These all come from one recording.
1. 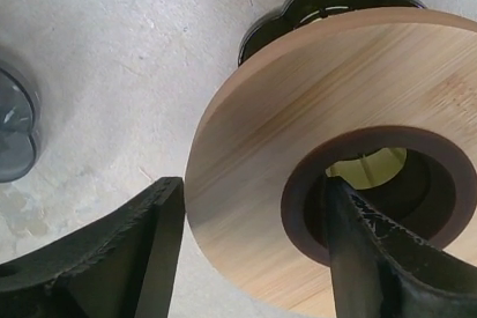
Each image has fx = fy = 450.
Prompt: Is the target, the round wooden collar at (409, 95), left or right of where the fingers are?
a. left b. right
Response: b

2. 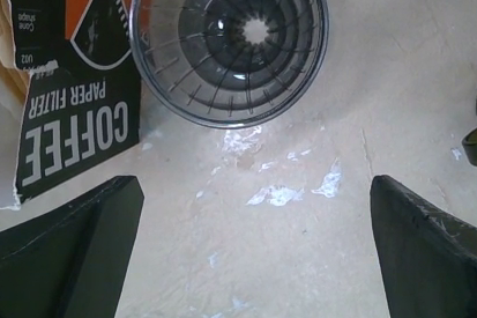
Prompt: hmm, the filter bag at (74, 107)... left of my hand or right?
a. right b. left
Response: b

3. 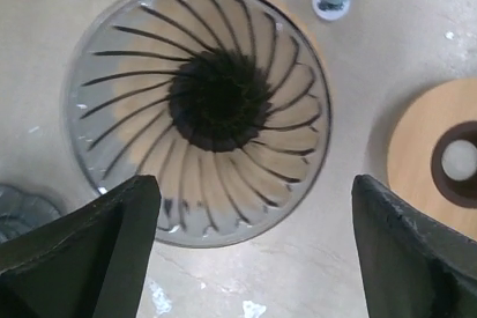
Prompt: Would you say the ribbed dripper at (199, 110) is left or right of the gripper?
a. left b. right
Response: a

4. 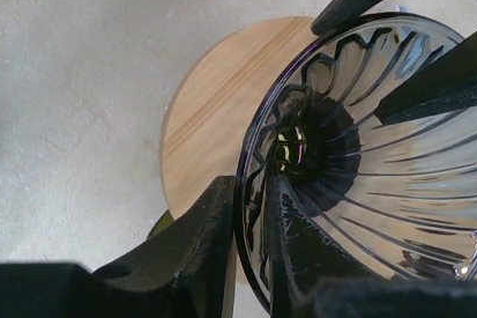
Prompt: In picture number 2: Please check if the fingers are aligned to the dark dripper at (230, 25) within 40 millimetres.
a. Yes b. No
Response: b

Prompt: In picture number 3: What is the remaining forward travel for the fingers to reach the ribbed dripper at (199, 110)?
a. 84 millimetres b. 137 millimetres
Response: a

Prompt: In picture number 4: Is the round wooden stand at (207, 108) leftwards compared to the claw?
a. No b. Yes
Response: b

